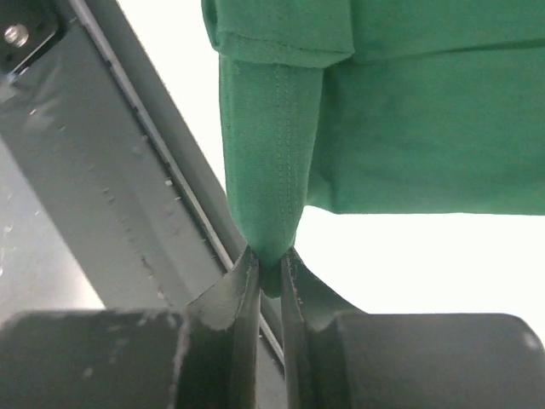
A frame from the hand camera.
Input: The spot at pixel (186, 60) is less than 100 millimeters from camera, true?
Output: No.
Input: Work out how far the spot at pixel (351, 83) is from the camera's viewpoint.
Output: 211 millimeters, roughly.
Input: How far back from the lens is the spot at pixel (426, 309)?
Output: Maybe 242 millimeters.
Input: what's the real distance the spot at pixel (248, 197) to the spot at pixel (426, 309)
Output: It comes to 185 millimeters.
